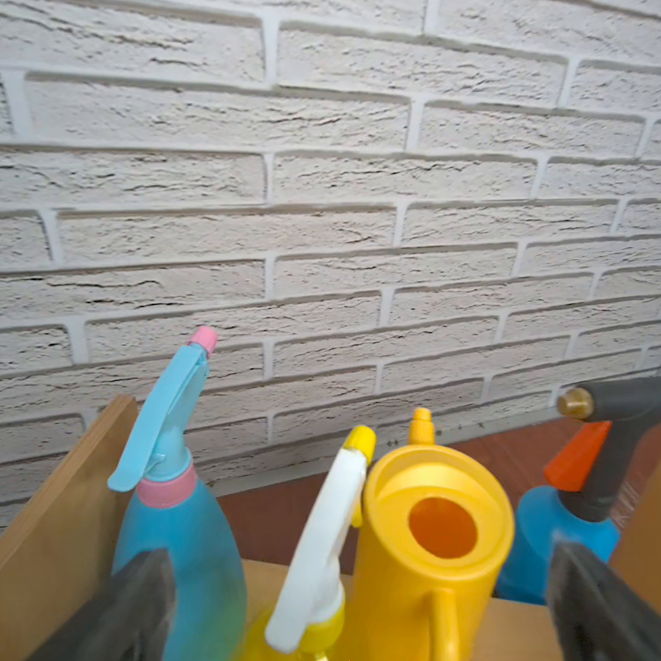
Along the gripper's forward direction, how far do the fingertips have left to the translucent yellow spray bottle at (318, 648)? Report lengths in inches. 2.0 in ahead.
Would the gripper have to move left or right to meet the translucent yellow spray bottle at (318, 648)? The answer is left.
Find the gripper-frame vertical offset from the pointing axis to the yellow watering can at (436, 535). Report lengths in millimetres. Shift 163 mm down.
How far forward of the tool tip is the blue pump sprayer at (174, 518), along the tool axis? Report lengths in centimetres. Roughly 11.0 cm.
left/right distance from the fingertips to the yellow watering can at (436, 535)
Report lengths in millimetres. I'd say 45 mm to the right.
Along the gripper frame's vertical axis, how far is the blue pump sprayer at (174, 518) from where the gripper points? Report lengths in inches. Move the gripper 4.8 in down.
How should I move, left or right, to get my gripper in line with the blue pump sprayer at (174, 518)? Left.
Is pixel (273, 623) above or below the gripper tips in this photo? Pixel (273, 623) appears below the gripper tips in the photo.
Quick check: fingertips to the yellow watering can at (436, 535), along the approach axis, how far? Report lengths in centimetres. 13.2 cm in the pointing direction.
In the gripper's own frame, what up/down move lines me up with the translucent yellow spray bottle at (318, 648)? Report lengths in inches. Move 5.0 in down.
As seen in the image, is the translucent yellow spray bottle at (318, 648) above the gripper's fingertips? No.
